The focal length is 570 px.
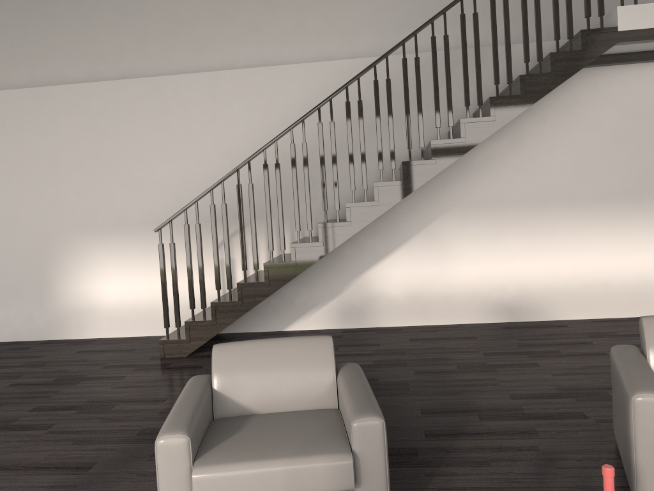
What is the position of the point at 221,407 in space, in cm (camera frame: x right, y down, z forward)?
(-53, 93, 286)

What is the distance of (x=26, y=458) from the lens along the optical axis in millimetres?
3411

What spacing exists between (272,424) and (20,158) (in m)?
5.57

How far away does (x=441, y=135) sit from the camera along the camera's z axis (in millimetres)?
6200

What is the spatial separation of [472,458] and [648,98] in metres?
4.68

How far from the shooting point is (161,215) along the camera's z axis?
21.6 feet

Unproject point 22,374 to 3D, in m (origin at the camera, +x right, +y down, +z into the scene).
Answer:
(-2.86, 1.42, 5.30)

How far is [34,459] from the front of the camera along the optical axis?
3392 mm

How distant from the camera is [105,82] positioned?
6.57 meters

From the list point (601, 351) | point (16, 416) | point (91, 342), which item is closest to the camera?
point (16, 416)

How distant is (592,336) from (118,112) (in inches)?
221

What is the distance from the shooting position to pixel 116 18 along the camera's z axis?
756cm

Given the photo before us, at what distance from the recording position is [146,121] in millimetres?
6543

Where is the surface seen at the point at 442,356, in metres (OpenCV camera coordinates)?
(1.03, 1.18, 5.03)

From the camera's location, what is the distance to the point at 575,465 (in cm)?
290

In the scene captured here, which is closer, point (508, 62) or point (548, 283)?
point (508, 62)

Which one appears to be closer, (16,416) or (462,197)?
(16,416)

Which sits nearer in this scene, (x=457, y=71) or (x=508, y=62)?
(x=508, y=62)

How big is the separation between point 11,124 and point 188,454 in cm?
586

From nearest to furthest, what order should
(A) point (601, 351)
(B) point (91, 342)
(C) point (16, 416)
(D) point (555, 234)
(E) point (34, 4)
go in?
(C) point (16, 416), (A) point (601, 351), (D) point (555, 234), (B) point (91, 342), (E) point (34, 4)

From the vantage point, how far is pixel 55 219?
671 centimetres

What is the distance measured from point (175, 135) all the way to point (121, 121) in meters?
0.66

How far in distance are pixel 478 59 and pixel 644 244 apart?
277 cm
